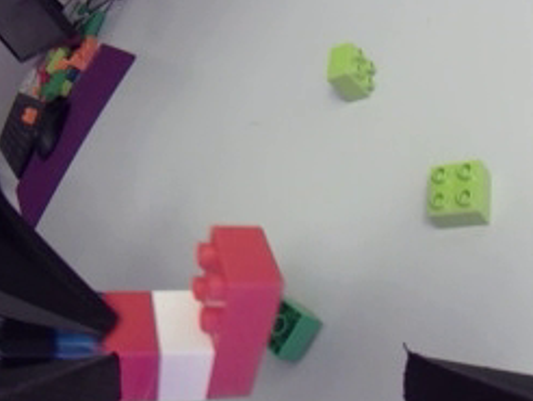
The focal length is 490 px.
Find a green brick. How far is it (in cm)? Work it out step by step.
Location: (458, 180)
Opposite edges: (458, 163), (458, 224)
Size in the image = 224 - 163 = 61 px
True size ≈ 3.3 cm
Distance from the camera = focal length * true size / size in the image = 490 * 3.3 / 61 = 26.5 cm
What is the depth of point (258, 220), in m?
0.384
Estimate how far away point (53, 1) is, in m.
0.827
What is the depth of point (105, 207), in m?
0.587
